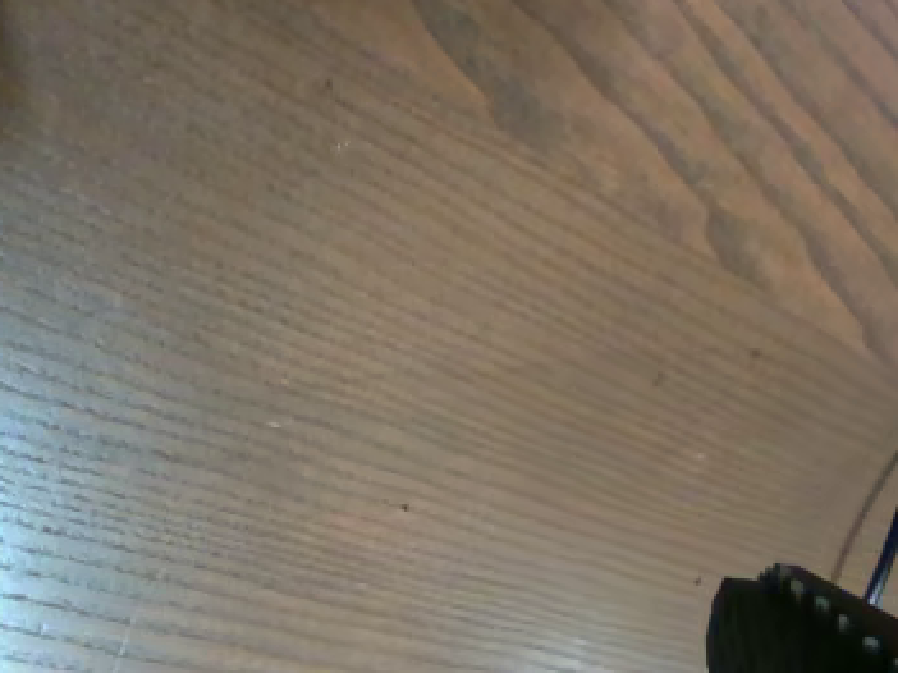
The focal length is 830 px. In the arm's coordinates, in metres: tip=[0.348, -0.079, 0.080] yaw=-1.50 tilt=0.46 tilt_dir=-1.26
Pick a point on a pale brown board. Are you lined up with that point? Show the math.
Pale brown board: pixel (310, 257)
Going straight down, the gripper lands at: (143, 344)
Gap right in the image ≈ 0.037 m
Gap up in the image ≈ 0.014 m
Image right, in the arm's axes = (cos(yaw), sin(yaw)) = (cos(-1.50), sin(-1.50)) = (0.071, -0.997)
Image up, in the arm's axes = (-sin(yaw), cos(yaw)) = (0.997, 0.071)
Move = gap right × image right + gap up × image up = 0.037 × (0.071, -0.997) + 0.014 × (0.997, 0.071) = (0.017, -0.036) m
New position = tip + move = (0.348, -0.079) + (0.017, -0.036) = (0.365, -0.115) m
Distance to move = √(0.017² + (-0.036)²) = 0.040 m
Lined up (within 0.02 m)? 0.040 ≥ 0.02, so no
